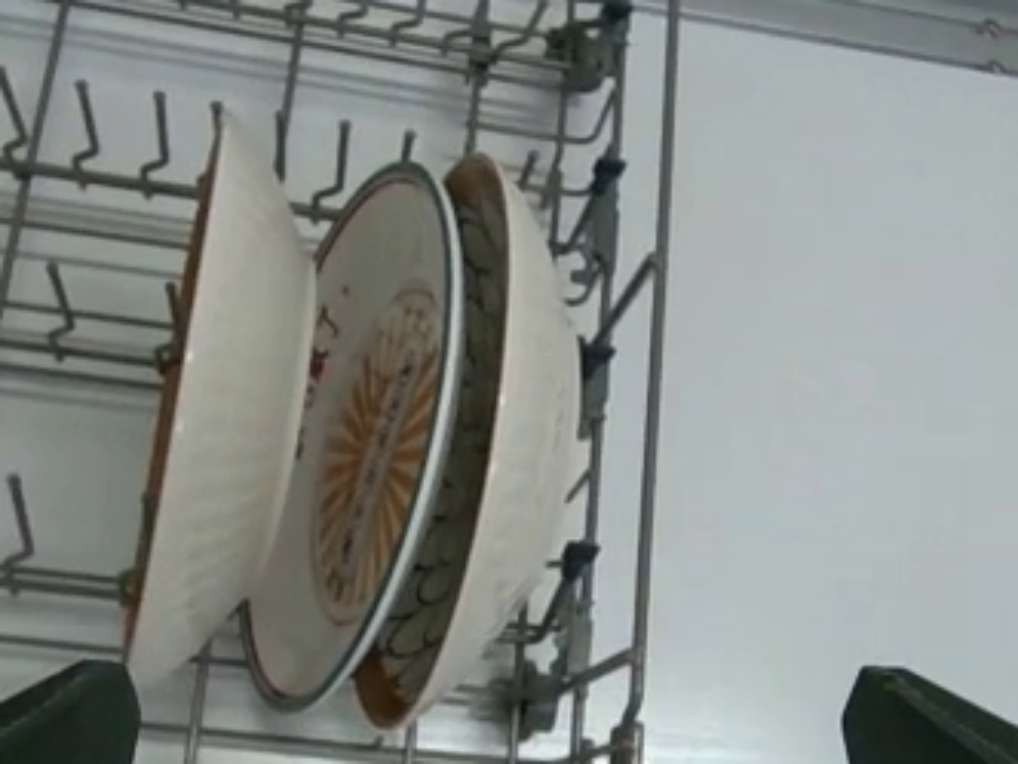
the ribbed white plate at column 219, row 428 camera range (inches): 13.0
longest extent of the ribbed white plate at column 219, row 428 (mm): 157
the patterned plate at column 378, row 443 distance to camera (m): 0.402
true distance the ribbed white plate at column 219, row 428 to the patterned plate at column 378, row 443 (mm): 80
